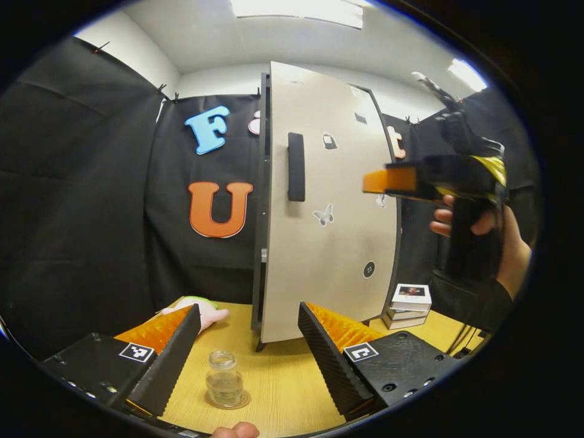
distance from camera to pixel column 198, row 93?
Relative to the camera, pixel column 198, row 93 sits at a depth of 99.0cm.

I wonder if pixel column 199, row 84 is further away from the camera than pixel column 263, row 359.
yes

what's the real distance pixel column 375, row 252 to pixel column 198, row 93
Straight-line distance, pixel column 375, row 252 to pixel column 198, row 93: 149.0cm.

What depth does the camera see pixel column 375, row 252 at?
The range from the camera to pixel column 375, row 252 is 42.4cm.

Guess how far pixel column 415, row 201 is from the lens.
Pixel column 415, row 201 is at a depth of 104.2cm.

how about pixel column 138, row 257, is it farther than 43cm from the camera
yes

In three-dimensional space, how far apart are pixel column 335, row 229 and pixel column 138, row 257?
The direct distance between pixel column 335, row 229 and pixel column 138, row 257 works out to 85.6cm.

